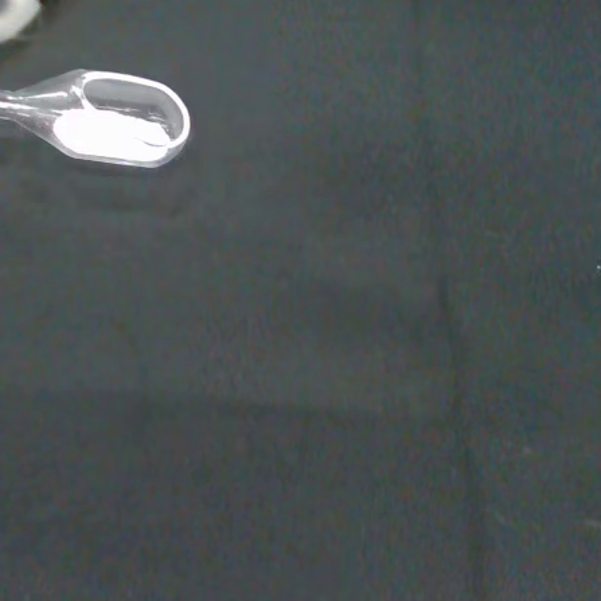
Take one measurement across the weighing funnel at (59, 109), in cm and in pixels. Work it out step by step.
True size ≈ 3.1 cm
Opposite edges: (53, 147), (65, 73)
Size in pixels = √((65 - 53)² + (147 - 73)²) = 75 px
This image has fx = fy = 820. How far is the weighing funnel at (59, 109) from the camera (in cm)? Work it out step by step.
Depth = focal length · true size / size in pixels = 820 · 3.1 / 75 = 33.9 cm
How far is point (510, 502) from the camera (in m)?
0.290
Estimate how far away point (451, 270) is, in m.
0.330
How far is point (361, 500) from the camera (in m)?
0.287
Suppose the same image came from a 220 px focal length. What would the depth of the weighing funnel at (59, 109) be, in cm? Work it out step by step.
Depth = focal length · true size / size in pixels = 220 · 3.1 / 75 = 9.1 cm
